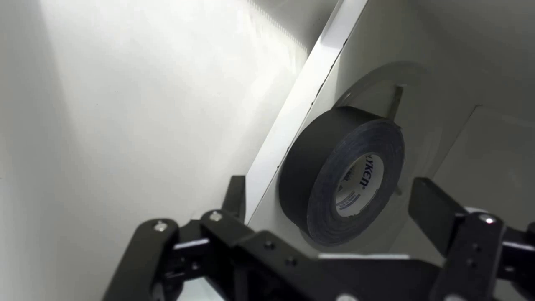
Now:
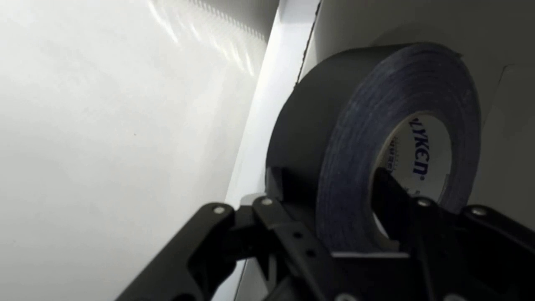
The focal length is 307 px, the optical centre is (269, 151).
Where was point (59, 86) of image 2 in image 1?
[191, 58]
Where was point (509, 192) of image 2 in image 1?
[460, 201]
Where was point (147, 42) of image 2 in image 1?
[240, 41]
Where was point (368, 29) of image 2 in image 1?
[374, 59]
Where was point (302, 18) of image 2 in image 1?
[334, 44]
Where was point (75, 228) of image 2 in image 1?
[175, 142]
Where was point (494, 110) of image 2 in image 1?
[462, 136]
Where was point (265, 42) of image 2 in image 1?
[306, 53]
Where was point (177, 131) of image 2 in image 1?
[242, 98]
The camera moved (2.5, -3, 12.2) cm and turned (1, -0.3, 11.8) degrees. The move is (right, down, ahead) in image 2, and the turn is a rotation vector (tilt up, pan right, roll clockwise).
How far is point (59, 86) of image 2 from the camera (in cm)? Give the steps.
Match in image 1: (191, 58)
Lens distortion: small
With the camera's turn undone = (191, 58) rotated by (-1, 0.3, -11.8) degrees = (176, 82)
Disparity in x = 176 - 59 = 117 px
Pixels from centre = 176 - 269 = -93 px
Depth = (focal length · move right - pixels from centre · move ahead) / disparity = (307 · 2.5 - (-93) · 12.2) / 117 = (767.5 - (-1134.6)) / 117 = 1902.1 / 117 = 16.3 cm
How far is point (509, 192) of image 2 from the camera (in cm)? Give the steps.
Match in image 1: (460, 201)
Lens distortion: small
With the camera's turn undone = (460, 201) rotated by (-1, 0.3, -11.8) degrees = (469, 166)
Disparity in x = 469 - 509 = -40 px
Pixels from centre = 469 - 269 = 200 px
Depth = (focal length · move right - pixels from centre · move ahead) / disparity = (307 · 2.5 - 200 · 12.2) / (-40) = (767.5 - 2440) / (-40) = -1672.5 / (-40) = 41.8 cm
